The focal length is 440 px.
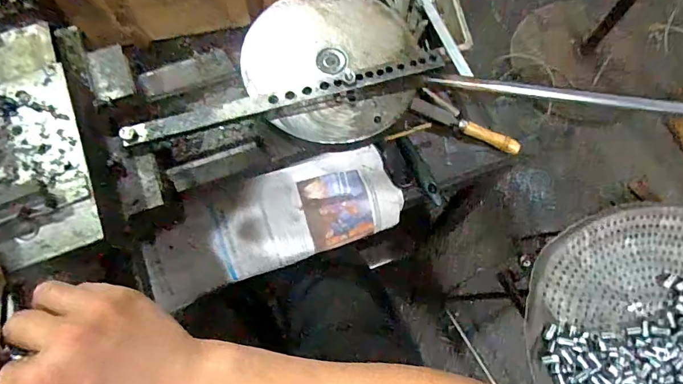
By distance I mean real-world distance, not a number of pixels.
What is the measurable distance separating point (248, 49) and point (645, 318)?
2.016 feet

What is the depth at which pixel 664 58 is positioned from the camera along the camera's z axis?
1347mm

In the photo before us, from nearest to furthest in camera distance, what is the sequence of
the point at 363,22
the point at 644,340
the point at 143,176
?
the point at 143,176
the point at 363,22
the point at 644,340

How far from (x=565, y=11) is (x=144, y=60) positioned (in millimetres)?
1379

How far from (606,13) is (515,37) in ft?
0.92

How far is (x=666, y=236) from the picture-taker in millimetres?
613

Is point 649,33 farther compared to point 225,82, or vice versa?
point 649,33

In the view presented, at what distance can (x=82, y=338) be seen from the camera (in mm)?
210

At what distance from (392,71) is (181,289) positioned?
347 millimetres

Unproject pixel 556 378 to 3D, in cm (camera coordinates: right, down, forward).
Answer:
(27.5, 23.9, 54.6)

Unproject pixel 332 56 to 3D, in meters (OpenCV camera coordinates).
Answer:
(-0.009, -0.146, 0.488)

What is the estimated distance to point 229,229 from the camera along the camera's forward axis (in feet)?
1.74

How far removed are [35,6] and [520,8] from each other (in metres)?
1.47

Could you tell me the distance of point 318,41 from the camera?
1.627 feet

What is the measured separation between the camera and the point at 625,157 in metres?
1.52

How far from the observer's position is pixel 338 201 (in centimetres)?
54.8

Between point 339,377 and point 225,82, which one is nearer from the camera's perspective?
point 339,377

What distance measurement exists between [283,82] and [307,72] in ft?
0.10

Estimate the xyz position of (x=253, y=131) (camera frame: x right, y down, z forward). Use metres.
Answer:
(-0.100, -0.067, 0.505)

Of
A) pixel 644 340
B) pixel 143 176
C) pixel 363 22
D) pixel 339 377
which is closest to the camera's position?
pixel 339 377

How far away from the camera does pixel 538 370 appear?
21.65 inches

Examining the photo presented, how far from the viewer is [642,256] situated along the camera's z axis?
2.003 ft

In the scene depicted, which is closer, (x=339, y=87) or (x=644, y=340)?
(x=339, y=87)
